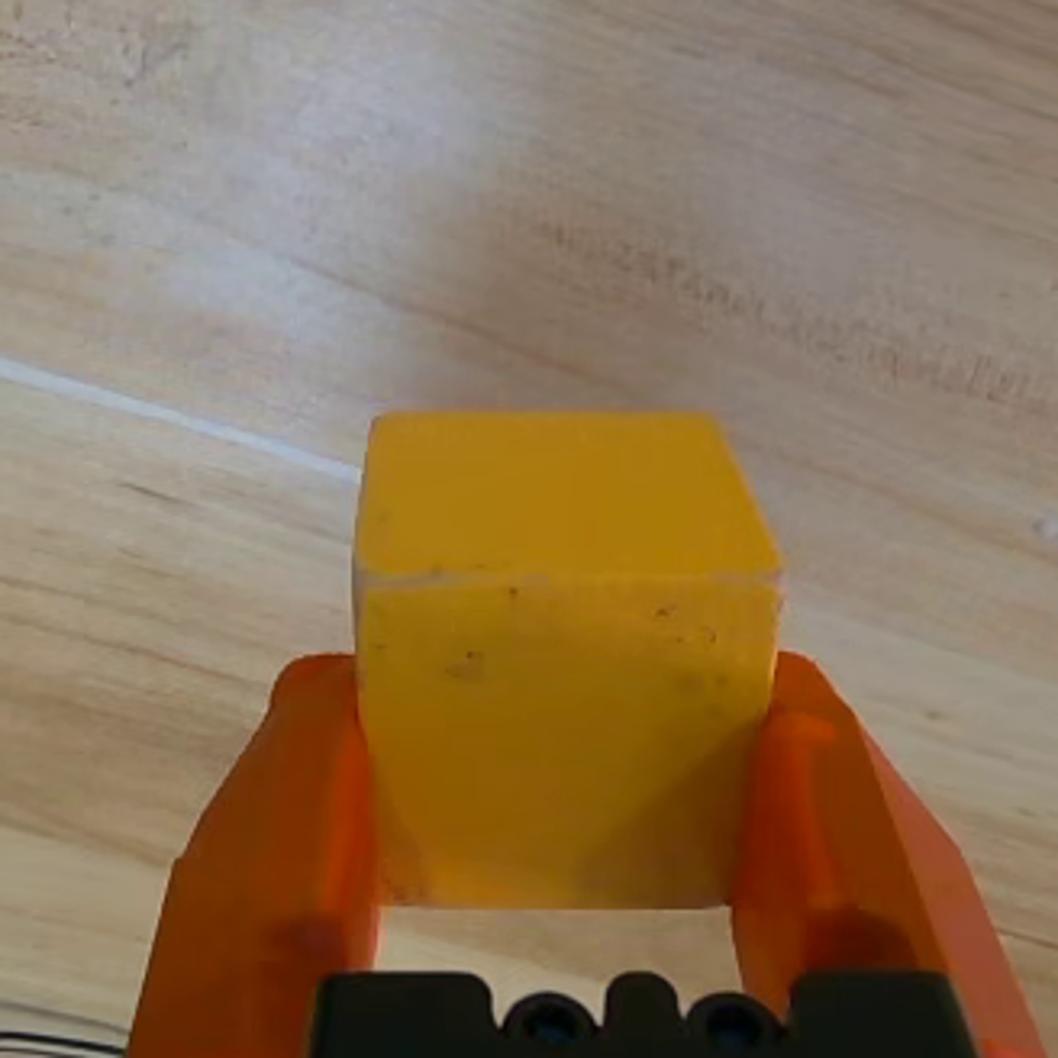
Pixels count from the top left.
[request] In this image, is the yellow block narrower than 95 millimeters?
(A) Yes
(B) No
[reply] (A) Yes
